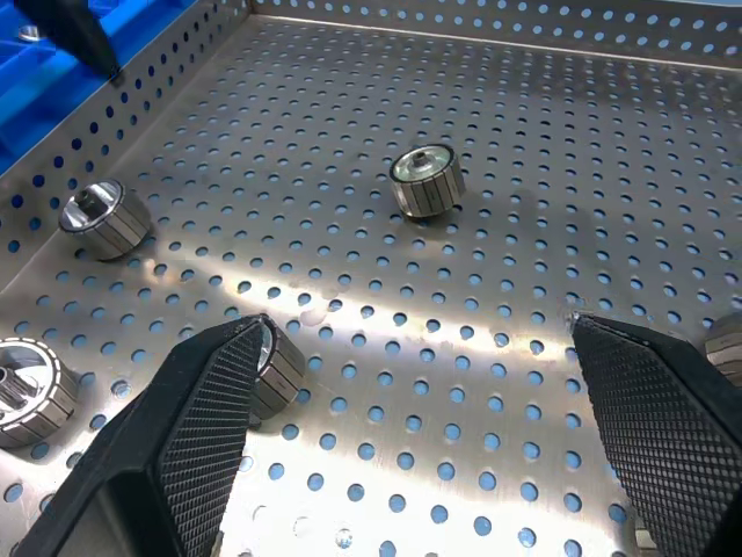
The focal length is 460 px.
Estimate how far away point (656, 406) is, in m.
0.073
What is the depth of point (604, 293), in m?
0.228
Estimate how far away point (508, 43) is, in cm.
38.1
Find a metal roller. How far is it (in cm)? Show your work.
Position in the image: (426, 174)
Endpoints: (393, 191), (461, 170)
Size in pixels = √((461 - 393)² + (191 - 170)²) = 71 px
Actual size ≈ 3.7 cm
Depth = focal length · actual size / size in pixels = 460 · 3.7 / 71 = 24.0 cm
